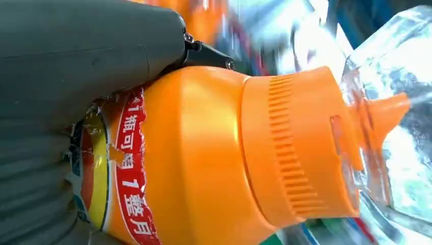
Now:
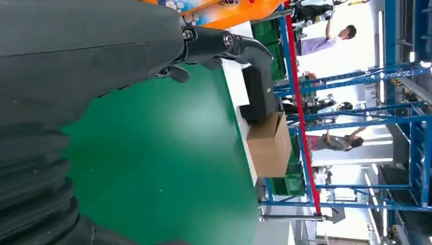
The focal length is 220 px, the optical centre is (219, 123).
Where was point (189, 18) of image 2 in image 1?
hidden
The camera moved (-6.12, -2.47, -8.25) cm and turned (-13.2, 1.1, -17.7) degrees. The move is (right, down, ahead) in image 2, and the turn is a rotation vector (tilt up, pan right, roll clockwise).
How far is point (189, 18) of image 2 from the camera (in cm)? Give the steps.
Same point in image 1: hidden, so can't triangulate
Depth by eye ~ 43.7 cm
